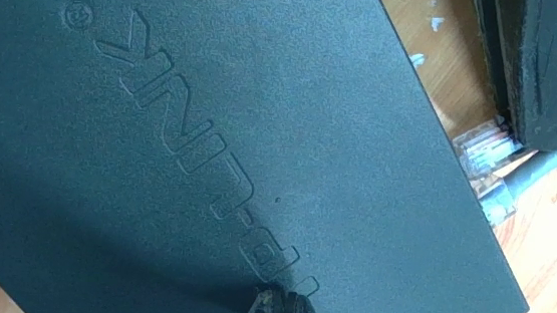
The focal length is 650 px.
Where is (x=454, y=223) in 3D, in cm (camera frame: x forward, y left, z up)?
(15.9, -4.3, -1.7)

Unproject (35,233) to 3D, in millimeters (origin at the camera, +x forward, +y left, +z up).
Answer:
(132, 49, -16)

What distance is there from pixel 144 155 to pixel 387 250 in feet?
0.203

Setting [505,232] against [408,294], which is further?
[505,232]

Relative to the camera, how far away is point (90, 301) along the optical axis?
0.452ft

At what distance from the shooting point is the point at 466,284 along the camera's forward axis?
16.4cm

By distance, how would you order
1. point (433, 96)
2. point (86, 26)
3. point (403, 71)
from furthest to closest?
1. point (433, 96)
2. point (403, 71)
3. point (86, 26)

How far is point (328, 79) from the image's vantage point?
14.2 cm

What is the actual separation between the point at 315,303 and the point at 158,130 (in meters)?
0.055

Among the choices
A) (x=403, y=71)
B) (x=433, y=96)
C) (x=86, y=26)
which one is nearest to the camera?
(x=86, y=26)

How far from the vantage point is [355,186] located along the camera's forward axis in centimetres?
14.9

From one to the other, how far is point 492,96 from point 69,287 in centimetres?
12.2

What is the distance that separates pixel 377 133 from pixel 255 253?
3.8 cm

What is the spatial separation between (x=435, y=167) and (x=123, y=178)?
71mm

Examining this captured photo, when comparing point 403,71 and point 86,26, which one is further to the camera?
point 403,71

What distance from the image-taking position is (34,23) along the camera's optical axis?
0.405 feet

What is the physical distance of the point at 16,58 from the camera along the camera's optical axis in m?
0.124

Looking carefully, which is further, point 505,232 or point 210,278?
point 505,232

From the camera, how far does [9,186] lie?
0.128 meters

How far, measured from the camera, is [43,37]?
124 mm

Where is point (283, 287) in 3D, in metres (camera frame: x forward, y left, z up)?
(0.150, -0.001, -0.031)

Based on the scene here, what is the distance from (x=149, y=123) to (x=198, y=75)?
0.014 meters

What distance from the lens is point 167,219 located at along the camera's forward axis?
0.139 meters
